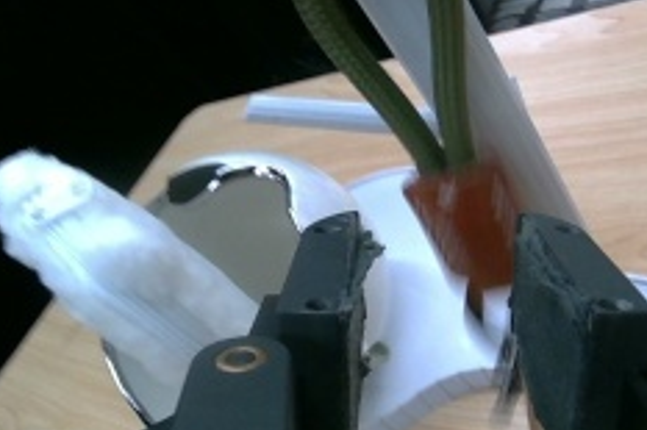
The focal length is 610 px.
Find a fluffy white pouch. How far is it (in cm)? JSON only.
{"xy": [134, 284], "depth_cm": 18.4}
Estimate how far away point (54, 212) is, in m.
0.189
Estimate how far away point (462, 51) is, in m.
0.127
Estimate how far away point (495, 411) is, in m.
0.250
